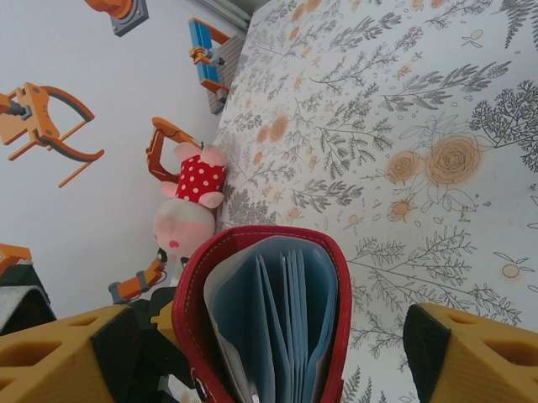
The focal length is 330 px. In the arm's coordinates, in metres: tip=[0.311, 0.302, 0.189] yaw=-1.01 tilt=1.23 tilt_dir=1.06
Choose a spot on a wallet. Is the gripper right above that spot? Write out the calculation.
Wallet: at (262, 306)
Spot straight below the gripper: (295, 324)
Gap right in the picture ≈ -0.008 m
Gap up in the picture ≈ 0.006 m
Picture right, in the arm's axes = (cos(yaw), sin(yaw)) = (cos(-1.01), sin(-1.01)) = (0.532, -0.847)
Picture up, in the arm's axes = (-sin(yaw), cos(yaw)) = (0.847, 0.532)
Move = gap right * picture right + gap up * picture up = -0.008 * (0.532, -0.847) + 0.006 * (0.847, 0.532) = (0.001, 0.010) m
Target = tip + move = (0.311, 0.302) + (0.001, 0.010) = (0.312, 0.312) m
Length of the move = sqrt(0.001^2 + 0.010^2) = 0.010 m
Lined up (within 0.02 m)? 0.010 < 0.02, so yes
